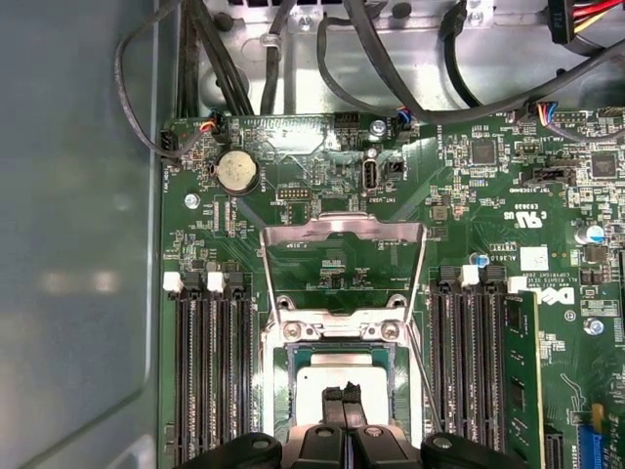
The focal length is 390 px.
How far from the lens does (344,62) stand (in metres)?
0.213

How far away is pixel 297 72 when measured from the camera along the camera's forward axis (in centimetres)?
21.4

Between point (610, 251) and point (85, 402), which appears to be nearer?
point (85, 402)

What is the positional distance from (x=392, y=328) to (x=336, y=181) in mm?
76

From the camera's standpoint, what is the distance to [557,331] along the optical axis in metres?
0.184

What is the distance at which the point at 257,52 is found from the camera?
219 mm

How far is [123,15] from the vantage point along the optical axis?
6.54 inches

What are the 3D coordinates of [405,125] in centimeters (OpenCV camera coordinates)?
(4.3, -5.3, 17.7)

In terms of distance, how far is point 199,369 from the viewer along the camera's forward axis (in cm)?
18.7

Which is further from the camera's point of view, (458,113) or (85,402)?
(458,113)

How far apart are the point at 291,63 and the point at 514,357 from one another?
18.6 centimetres

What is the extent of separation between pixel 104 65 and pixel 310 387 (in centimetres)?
16.3

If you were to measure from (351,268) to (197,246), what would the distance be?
0.077 m

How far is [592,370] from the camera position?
0.182 metres

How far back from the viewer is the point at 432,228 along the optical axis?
19.0 centimetres

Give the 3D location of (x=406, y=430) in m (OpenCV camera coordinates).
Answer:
(0.046, 0.090, 0.183)

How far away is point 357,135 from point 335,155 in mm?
15

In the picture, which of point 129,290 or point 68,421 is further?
point 129,290

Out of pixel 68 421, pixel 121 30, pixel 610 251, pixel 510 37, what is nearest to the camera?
pixel 68 421

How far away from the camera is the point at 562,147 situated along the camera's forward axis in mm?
189

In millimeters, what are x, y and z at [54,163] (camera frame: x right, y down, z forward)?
(-83, -25, 124)

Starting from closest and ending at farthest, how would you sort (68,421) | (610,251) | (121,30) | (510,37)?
(68,421)
(121,30)
(610,251)
(510,37)

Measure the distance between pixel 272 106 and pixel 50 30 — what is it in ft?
0.363
